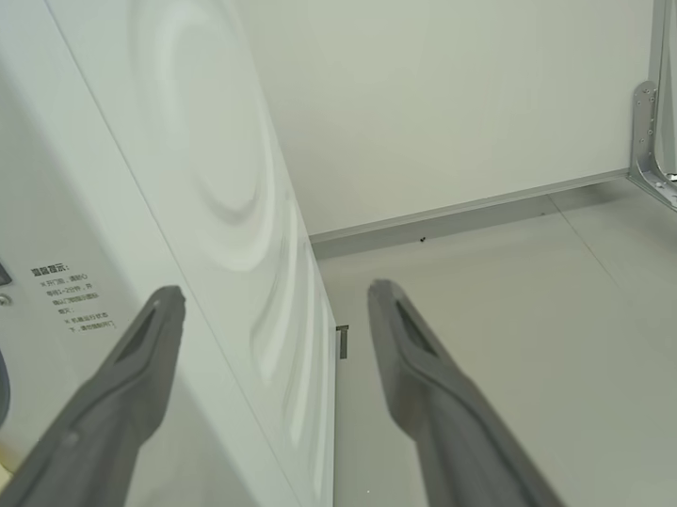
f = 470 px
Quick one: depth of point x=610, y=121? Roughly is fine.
86cm
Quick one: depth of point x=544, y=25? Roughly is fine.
75cm
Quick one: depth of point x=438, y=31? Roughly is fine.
74cm
